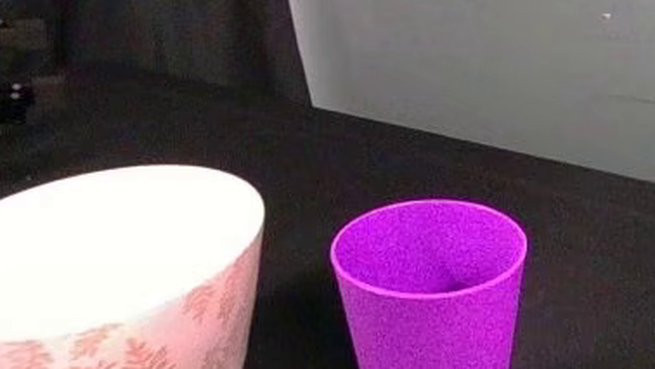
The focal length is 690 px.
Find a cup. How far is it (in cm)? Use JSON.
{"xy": [427, 269], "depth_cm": 26.1}
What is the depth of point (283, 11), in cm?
92.4
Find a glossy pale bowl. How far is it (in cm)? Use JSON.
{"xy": [71, 359], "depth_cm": 20.9}
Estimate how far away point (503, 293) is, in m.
0.206
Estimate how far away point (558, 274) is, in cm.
35.5
